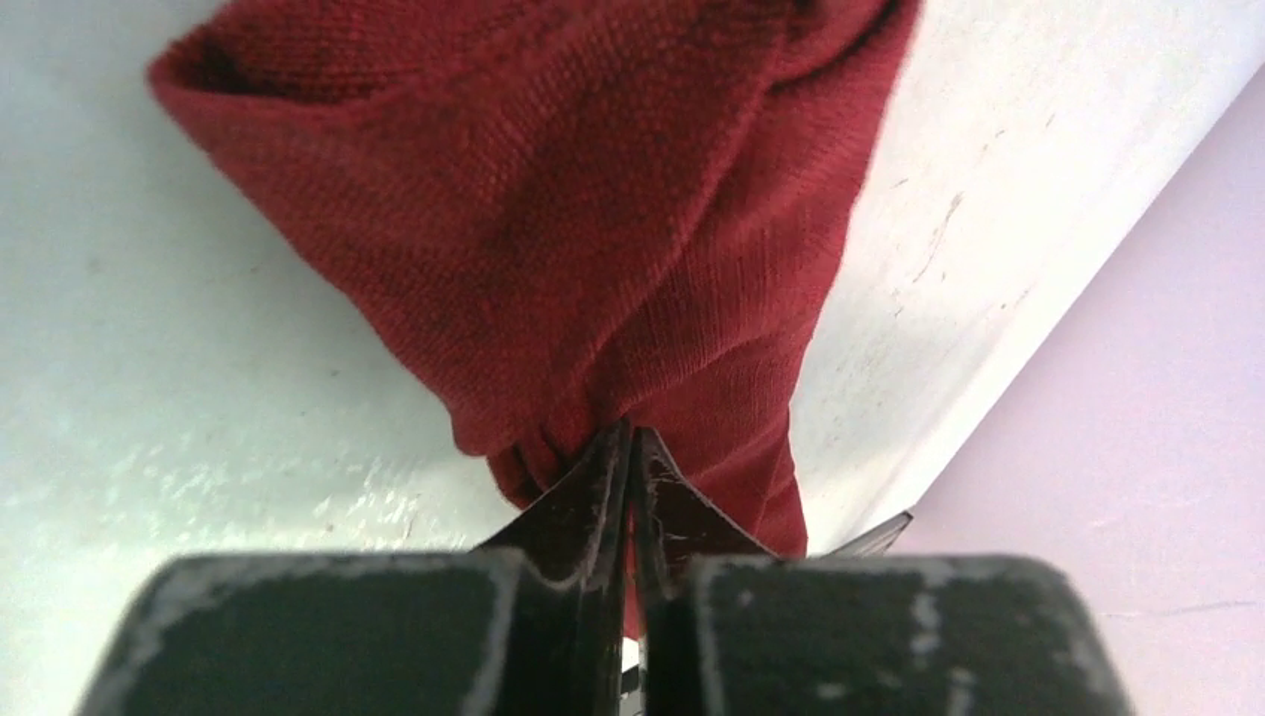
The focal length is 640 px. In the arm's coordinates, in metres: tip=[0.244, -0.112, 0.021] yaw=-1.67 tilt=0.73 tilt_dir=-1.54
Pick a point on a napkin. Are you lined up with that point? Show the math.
Napkin: pixel (597, 225)
Where the gripper would land if lowered straight down: (591, 403)
Offset right in the picture: about -0.007 m
Offset up in the picture: about 0.063 m
Picture right, in the arm's axes = (cos(yaw), sin(yaw)) = (cos(-1.67), sin(-1.67)) = (-0.099, -0.995)
Picture up, in the arm's axes = (-sin(yaw), cos(yaw)) = (0.995, -0.099)
Move = offset right * picture right + offset up * picture up = -0.007 * (-0.099, -0.995) + 0.063 * (0.995, -0.099) = (0.063, 0.001) m
Target = tip + move = (0.244, -0.112) + (0.063, 0.001) = (0.307, -0.111) m
Length of the move = sqrt(0.063^2 + 0.001^2) = 0.063 m
Lined up (within 0.02 m)? 0.063 >= 0.02, so no
